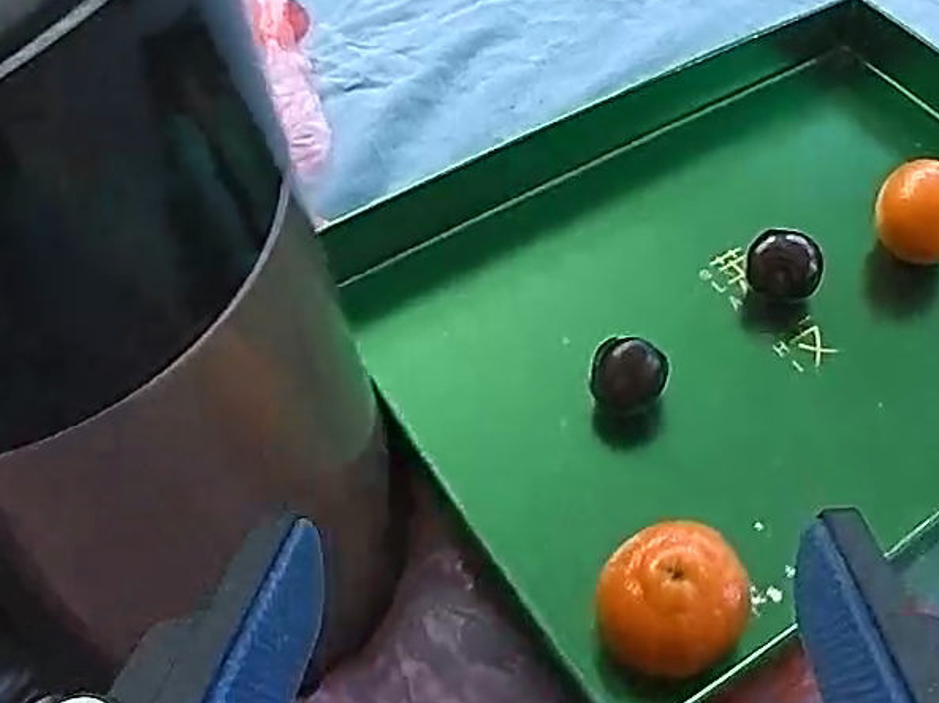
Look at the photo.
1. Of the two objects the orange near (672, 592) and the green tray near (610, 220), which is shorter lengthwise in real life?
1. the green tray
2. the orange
2
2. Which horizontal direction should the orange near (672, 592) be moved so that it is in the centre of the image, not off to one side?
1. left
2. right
1
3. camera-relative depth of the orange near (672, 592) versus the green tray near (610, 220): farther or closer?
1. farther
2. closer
2
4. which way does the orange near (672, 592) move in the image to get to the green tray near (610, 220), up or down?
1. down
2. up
2
